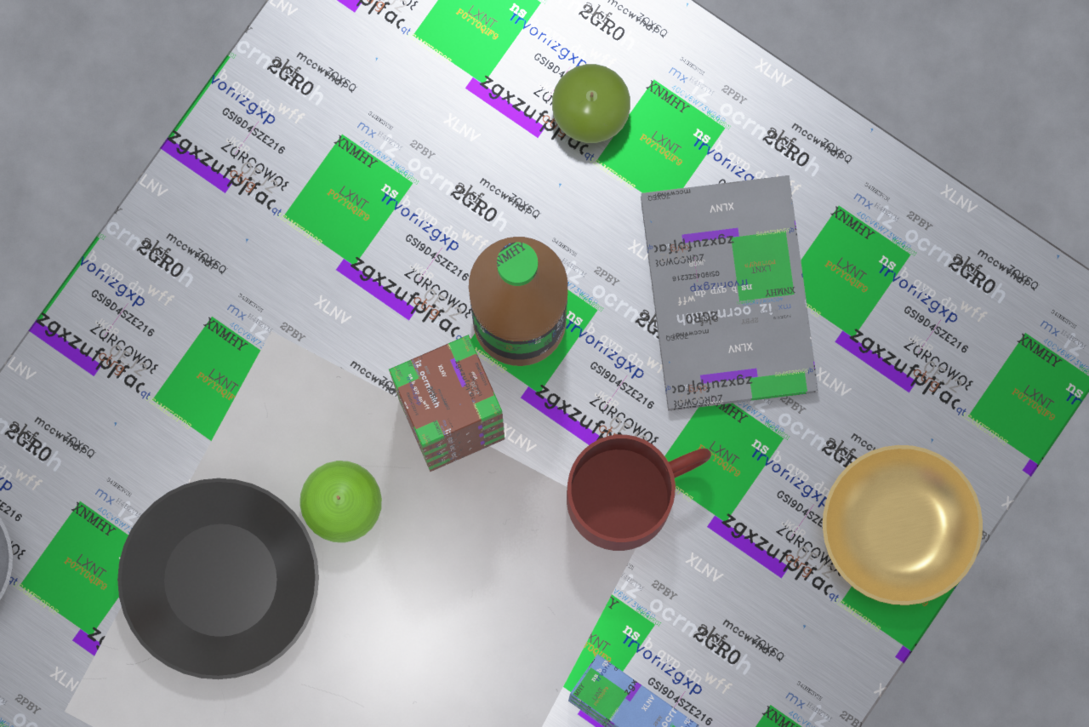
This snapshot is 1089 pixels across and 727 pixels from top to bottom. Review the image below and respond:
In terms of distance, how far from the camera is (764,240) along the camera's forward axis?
2.905 m

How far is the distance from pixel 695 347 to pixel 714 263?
0.071m

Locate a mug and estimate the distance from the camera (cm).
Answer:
(624, 490), 289.1 cm

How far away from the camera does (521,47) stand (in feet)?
9.650

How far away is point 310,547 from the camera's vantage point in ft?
9.397

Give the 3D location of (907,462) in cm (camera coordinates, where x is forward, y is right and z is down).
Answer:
(288.2, 29.2, 8.0)

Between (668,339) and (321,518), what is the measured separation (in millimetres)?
317

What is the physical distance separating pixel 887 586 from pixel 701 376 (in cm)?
22.5

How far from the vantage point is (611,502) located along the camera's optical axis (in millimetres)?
2890

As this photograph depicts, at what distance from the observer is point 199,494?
2875 millimetres

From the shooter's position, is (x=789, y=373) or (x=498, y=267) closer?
(x=498, y=267)

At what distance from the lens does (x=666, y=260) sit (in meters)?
2.903

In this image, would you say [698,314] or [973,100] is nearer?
[698,314]

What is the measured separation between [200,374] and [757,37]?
1.056 metres

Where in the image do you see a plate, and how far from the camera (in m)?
[218, 578], 2.881 m

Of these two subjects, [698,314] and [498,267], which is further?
[698,314]

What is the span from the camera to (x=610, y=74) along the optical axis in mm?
2888

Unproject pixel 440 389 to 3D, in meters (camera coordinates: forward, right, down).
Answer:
(2.700, -0.079, 0.020)

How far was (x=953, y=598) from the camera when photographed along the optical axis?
12.111ft
